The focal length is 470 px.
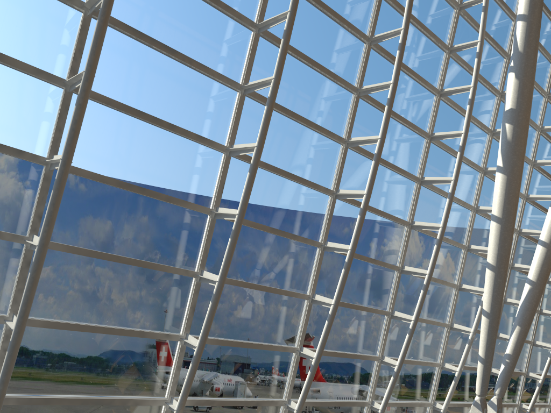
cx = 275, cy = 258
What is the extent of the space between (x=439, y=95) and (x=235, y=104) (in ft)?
19.5

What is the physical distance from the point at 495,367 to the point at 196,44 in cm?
1321

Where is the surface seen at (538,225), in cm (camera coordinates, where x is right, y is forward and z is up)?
(881, 1591, 110)

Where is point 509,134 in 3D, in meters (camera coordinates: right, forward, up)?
(5.35, 10.85, 2.83)

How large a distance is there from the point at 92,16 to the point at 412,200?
7977mm

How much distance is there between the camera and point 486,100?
1313 centimetres

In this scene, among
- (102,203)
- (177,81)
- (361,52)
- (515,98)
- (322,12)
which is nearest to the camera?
(102,203)

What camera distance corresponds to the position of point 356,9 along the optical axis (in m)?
9.78

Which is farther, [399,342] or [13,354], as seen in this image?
[399,342]

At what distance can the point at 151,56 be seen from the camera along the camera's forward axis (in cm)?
731

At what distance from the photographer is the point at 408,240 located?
11.6 metres

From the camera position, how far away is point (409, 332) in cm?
1097

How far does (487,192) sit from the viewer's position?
13.7 m

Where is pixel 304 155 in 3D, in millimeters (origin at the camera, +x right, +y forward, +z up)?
(570, 9392, 2026)

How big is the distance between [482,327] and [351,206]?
14.8 feet

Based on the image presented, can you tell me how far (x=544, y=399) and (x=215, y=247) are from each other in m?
15.7

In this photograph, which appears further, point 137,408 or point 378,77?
point 378,77

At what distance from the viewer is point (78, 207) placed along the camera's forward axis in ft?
22.7

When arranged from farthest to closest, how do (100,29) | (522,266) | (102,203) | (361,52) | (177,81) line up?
(522,266)
(361,52)
(177,81)
(102,203)
(100,29)

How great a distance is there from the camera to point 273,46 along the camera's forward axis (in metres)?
8.65

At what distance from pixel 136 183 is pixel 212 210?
4.54 feet

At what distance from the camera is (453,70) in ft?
39.5

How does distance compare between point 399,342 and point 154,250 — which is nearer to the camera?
point 154,250
